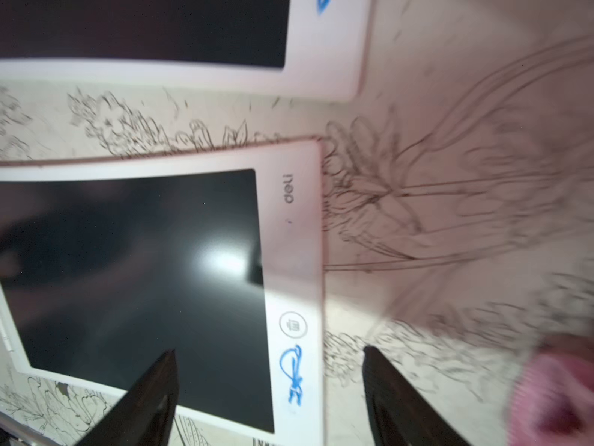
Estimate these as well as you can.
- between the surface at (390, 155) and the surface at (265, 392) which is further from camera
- The surface at (265, 392)
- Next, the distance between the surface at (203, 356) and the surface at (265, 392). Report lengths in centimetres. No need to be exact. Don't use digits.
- Four centimetres
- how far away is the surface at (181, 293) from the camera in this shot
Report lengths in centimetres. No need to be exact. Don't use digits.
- Fourteen centimetres
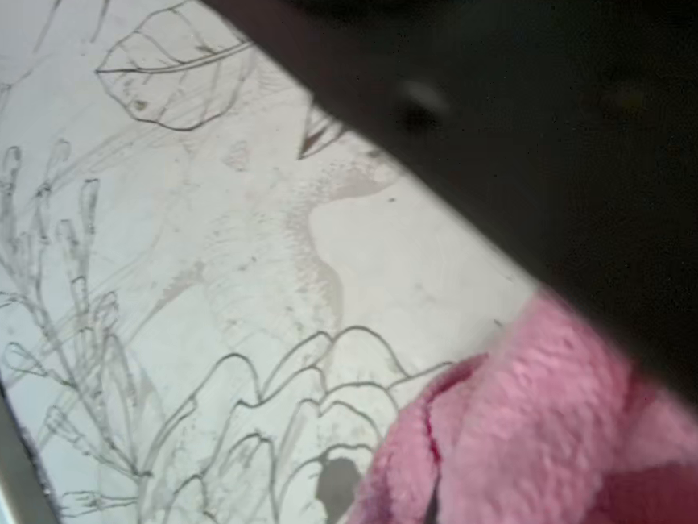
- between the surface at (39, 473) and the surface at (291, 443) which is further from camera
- The surface at (39, 473)
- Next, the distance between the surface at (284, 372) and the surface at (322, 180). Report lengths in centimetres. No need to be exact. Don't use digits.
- Five centimetres
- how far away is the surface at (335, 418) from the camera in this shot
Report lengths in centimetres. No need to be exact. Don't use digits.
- Fifteen centimetres
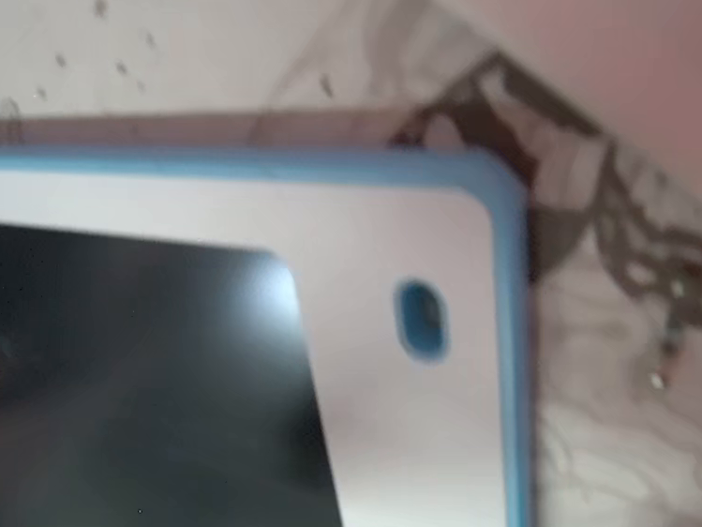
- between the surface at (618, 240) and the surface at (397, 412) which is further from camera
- The surface at (397, 412)
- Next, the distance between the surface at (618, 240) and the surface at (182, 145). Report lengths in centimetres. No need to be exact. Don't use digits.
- Six centimetres
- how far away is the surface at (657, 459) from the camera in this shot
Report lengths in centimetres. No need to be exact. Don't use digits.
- Eight centimetres
